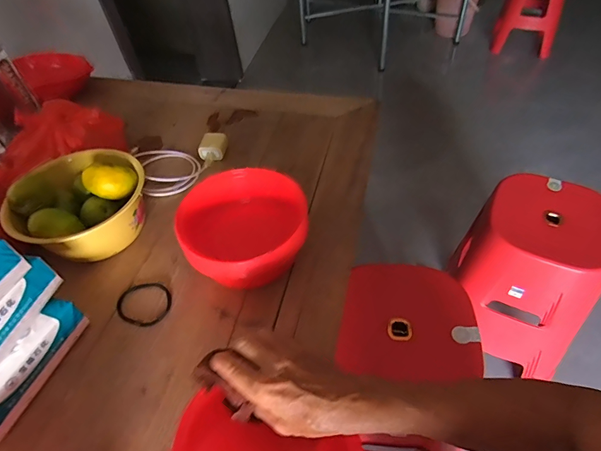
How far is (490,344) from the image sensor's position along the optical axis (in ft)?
3.555

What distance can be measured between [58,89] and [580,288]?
1213 mm

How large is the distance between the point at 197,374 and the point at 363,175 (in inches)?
16.56

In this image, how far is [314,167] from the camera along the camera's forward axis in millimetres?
679

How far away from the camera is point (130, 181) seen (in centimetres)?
57.5

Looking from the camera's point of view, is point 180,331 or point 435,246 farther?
point 435,246

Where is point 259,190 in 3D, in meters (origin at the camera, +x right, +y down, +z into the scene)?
(-0.056, -0.048, 0.539)

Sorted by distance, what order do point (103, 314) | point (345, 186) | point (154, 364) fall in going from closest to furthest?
point (154, 364) < point (103, 314) < point (345, 186)

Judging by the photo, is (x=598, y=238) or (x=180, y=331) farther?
(x=598, y=238)

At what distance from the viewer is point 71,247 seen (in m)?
0.529

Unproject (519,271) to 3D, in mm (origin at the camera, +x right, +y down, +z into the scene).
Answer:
(511, 106, 882)

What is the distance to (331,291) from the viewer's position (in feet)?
1.757

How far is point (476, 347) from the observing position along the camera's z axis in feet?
2.206

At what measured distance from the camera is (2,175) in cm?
59.8

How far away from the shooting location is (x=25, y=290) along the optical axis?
1.448 feet

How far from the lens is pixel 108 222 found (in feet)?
1.794

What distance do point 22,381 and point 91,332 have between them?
3.50 inches

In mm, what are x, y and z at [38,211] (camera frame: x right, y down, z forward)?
(-355, -18, 544)

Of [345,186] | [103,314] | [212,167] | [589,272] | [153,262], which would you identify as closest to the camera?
[103,314]

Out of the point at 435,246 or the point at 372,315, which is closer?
the point at 372,315

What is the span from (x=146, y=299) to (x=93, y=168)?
20.3 centimetres

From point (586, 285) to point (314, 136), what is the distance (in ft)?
2.211

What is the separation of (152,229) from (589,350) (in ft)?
4.963
